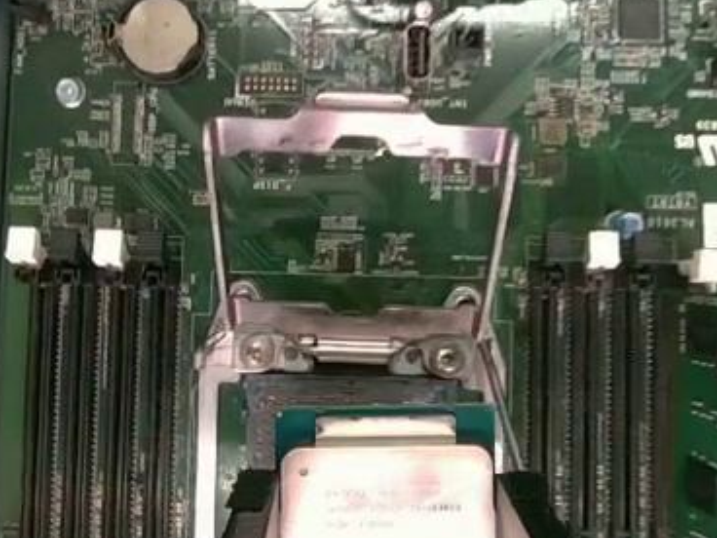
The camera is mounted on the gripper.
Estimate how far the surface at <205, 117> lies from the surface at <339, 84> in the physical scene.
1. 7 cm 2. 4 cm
2. 4 cm
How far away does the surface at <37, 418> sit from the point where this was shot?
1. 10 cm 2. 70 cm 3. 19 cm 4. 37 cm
3. 19 cm
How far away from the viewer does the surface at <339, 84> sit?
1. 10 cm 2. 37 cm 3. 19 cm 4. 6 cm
3. 19 cm
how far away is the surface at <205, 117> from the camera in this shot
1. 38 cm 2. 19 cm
2. 19 cm
